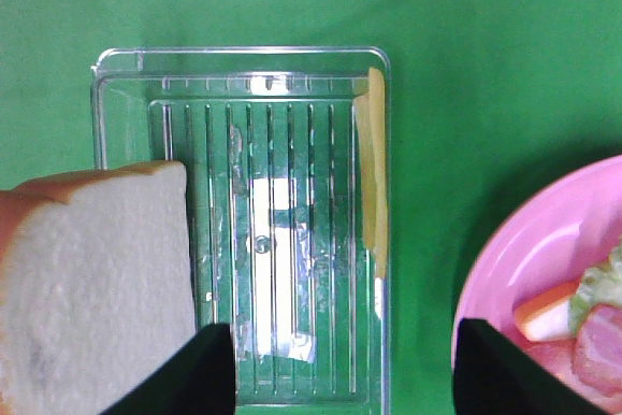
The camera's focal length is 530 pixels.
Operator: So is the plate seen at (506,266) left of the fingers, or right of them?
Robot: Right.
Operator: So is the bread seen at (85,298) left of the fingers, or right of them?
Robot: Left.
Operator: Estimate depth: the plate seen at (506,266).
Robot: That's 27.9 cm.
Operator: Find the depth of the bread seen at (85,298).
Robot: The bread seen at (85,298) sits about 19.7 cm away.
